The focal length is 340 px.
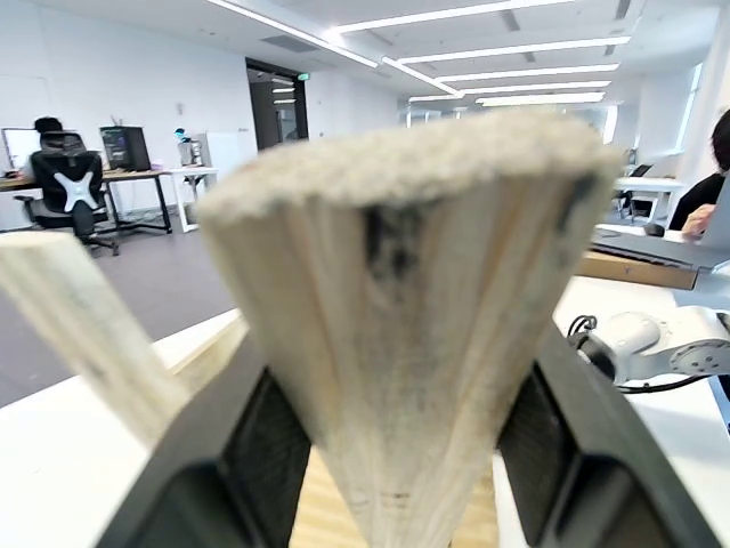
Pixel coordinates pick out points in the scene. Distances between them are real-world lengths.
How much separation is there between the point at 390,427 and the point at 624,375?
0.37 m

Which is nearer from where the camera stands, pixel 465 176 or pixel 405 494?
pixel 465 176

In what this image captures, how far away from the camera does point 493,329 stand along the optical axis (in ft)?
0.18

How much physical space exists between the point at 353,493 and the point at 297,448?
0.03m

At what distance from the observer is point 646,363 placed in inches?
13.55

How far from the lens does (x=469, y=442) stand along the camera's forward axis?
0.07m

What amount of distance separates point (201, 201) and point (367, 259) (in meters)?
0.03

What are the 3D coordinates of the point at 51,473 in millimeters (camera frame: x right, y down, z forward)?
(-307, 166, 313)

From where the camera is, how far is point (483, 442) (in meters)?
0.07

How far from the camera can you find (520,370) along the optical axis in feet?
0.20

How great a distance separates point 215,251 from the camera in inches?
1.97

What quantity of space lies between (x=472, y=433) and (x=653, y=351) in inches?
14.36

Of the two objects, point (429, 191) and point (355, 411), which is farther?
point (355, 411)

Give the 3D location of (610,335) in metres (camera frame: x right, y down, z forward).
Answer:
(0.230, 0.044, 0.355)

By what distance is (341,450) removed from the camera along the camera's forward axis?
2.93 inches

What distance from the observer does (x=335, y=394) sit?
0.208 ft

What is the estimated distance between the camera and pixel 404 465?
0.07 meters

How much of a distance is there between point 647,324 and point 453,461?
1.219 feet

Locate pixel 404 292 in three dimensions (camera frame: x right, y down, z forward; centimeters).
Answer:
(0.3, 0.0, 5.1)

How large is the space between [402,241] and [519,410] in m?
0.04
